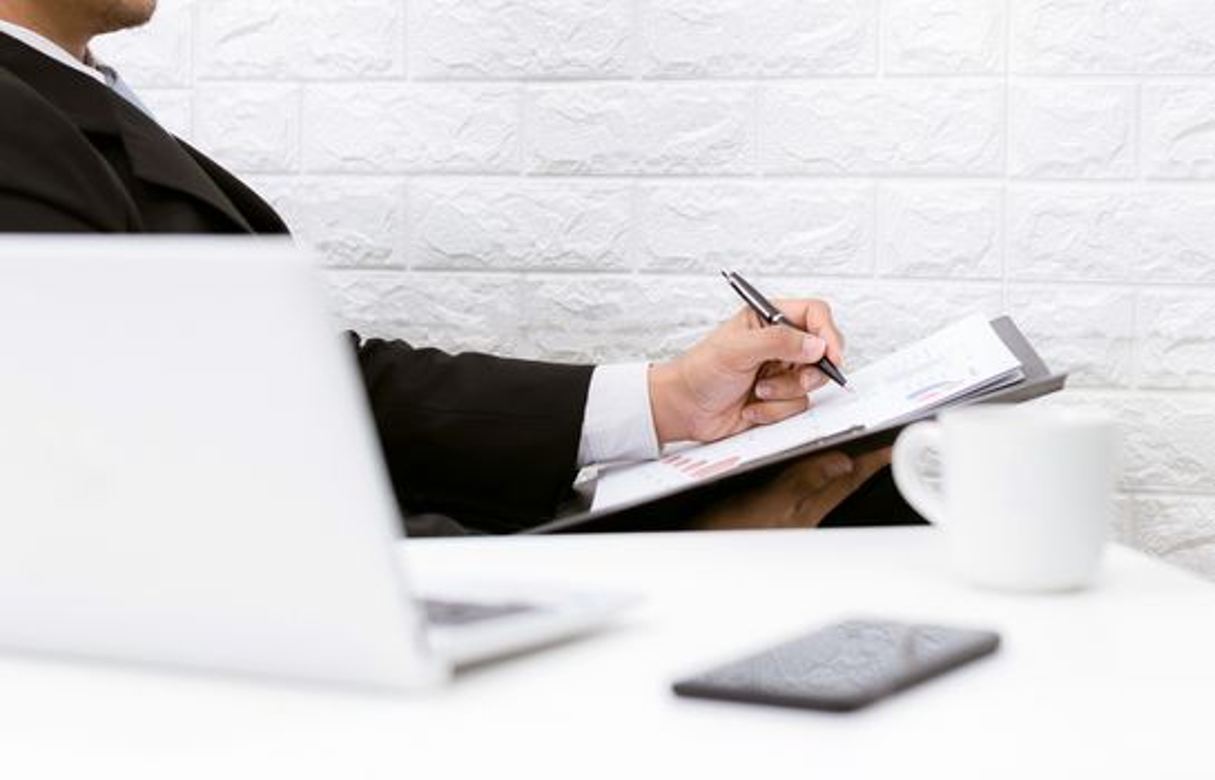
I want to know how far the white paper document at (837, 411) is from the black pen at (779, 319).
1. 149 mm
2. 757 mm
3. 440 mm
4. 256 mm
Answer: 1. 149 mm
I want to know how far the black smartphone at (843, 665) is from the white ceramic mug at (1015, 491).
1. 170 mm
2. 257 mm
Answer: 1. 170 mm
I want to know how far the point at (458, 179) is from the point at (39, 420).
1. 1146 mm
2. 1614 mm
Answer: 1. 1146 mm
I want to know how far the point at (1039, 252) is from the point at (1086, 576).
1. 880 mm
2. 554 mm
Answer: 1. 880 mm
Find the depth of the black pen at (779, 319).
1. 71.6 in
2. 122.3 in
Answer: 1. 71.6 in
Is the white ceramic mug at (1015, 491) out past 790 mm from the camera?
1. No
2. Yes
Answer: 2. Yes
